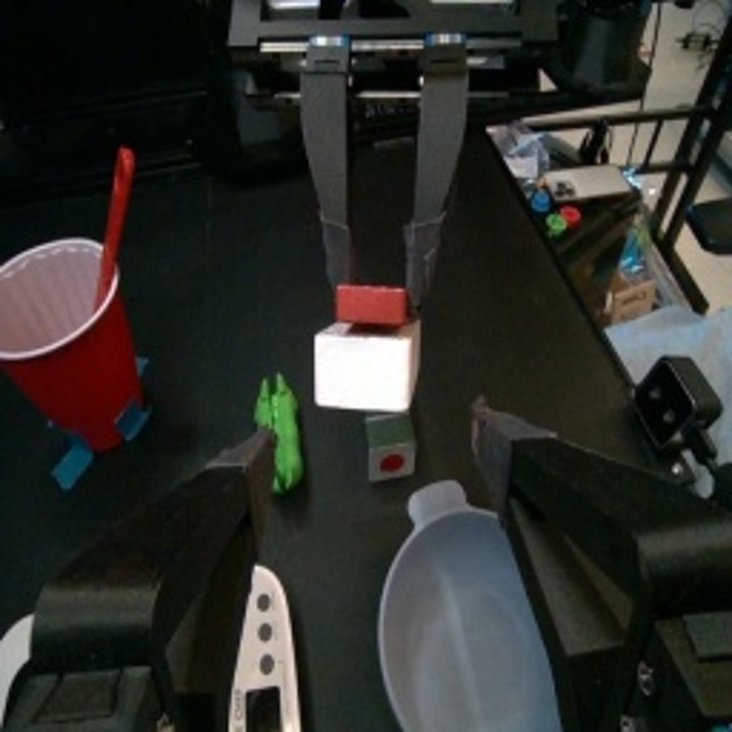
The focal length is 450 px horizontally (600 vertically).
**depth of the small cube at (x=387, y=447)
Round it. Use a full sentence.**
The small cube at (x=387, y=447) is at a depth of 34 centimeters.

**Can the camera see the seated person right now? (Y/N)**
N

